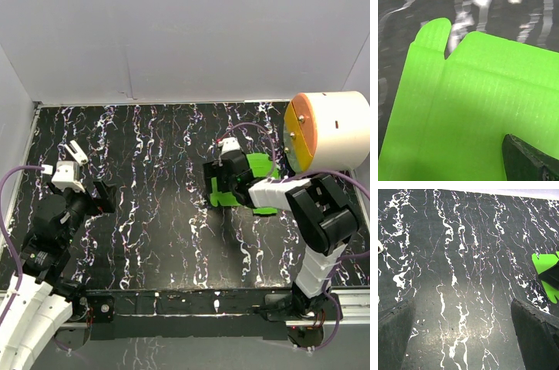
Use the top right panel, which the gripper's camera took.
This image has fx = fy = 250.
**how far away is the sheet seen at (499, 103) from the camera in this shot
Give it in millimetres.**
157 millimetres

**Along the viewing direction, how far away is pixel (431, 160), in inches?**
6.0 inches

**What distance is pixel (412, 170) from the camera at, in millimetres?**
151 millimetres

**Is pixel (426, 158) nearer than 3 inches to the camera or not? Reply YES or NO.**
NO

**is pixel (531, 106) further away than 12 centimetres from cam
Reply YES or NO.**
YES

